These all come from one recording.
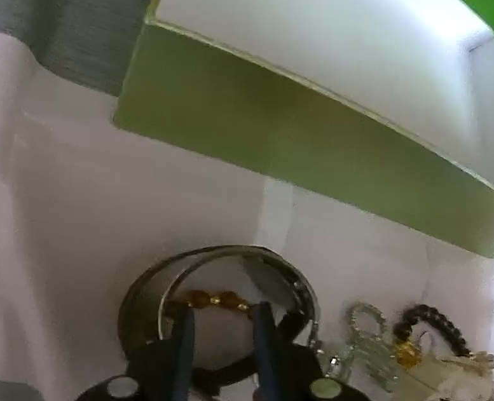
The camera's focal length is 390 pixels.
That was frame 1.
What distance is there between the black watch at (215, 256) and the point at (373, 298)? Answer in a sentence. I get 3.8 in.
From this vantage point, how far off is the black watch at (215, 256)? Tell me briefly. 5.8 in, roughly.
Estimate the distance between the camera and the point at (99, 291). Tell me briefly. 5.5 in.
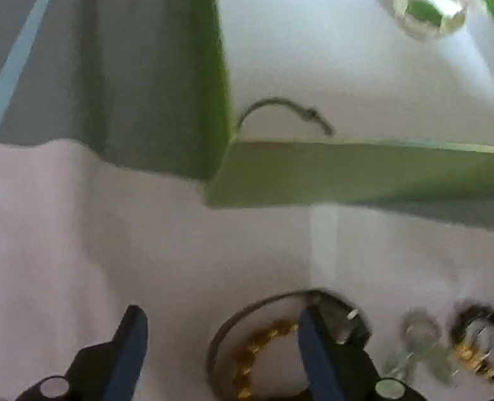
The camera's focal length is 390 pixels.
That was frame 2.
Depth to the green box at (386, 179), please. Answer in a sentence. It's 7.4 in away.
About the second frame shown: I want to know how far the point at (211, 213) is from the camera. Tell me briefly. 7.7 in from the camera.
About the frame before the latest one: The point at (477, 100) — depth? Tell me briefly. Close to 11.6 in.
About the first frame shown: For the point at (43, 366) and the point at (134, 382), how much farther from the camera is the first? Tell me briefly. 1.8 in behind.
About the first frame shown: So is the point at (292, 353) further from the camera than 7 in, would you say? Nope.
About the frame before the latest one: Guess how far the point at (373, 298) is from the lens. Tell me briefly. 7.7 in from the camera.
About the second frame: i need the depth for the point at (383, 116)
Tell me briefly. Roughly 9.7 in.
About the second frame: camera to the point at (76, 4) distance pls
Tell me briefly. About 8.8 in.
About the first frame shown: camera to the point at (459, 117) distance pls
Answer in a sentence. That's 10.7 in.
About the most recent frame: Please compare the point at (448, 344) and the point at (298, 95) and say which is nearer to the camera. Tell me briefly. The point at (448, 344), by the look of it.
